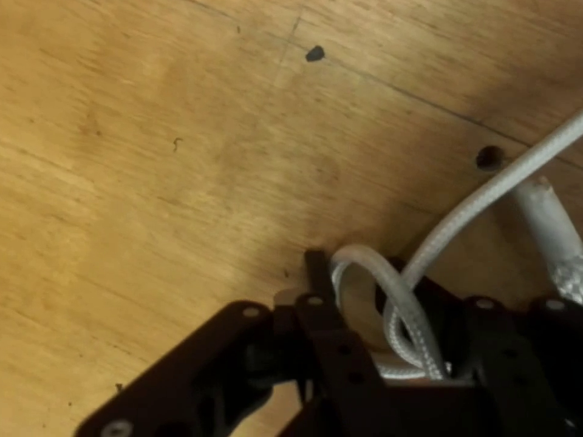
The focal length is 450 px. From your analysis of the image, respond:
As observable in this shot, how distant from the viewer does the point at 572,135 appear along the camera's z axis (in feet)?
0.478

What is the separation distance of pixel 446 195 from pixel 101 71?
0.137 metres

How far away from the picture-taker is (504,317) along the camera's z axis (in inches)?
4.66

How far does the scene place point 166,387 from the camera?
0.090m

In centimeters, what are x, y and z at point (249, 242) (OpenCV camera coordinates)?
(-1.7, 1.0, 17.6)

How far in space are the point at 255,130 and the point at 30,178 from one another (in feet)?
0.324

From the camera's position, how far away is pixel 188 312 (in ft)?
0.612

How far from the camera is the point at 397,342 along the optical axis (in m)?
0.160

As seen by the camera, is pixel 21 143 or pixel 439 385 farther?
pixel 21 143

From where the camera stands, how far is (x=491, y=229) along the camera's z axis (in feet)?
0.535

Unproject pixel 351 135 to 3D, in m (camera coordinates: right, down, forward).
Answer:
(0.022, -0.030, 0.162)

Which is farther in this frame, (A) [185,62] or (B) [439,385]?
(A) [185,62]

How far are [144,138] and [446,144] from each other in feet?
0.370

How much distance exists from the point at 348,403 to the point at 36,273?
167mm

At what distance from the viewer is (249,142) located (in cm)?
16.7

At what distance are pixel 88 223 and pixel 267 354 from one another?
109 millimetres

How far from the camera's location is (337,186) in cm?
16.7

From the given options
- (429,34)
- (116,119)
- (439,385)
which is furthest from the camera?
(116,119)

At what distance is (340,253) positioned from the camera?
169 millimetres

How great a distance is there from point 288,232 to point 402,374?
0.225ft

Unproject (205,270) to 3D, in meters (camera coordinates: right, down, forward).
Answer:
(-0.035, 0.021, 0.181)

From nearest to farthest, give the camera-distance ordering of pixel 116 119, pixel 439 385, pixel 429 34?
1. pixel 439 385
2. pixel 429 34
3. pixel 116 119

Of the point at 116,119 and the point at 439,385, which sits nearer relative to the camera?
the point at 439,385
